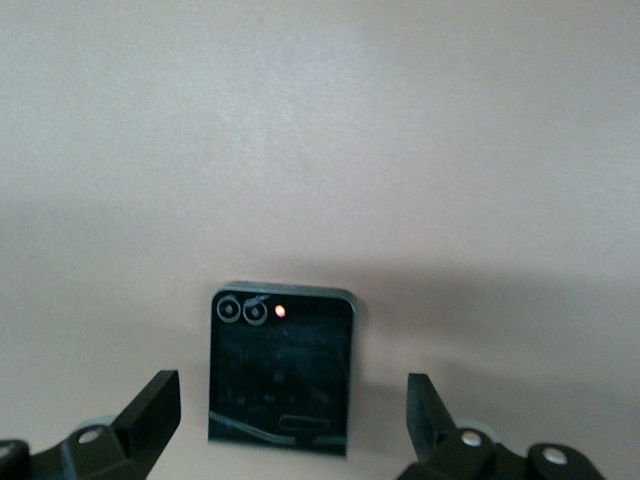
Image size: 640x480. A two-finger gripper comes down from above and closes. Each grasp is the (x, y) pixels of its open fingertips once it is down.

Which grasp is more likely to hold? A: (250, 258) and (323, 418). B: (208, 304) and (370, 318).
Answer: B

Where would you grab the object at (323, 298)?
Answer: [[200, 352], [374, 370]]

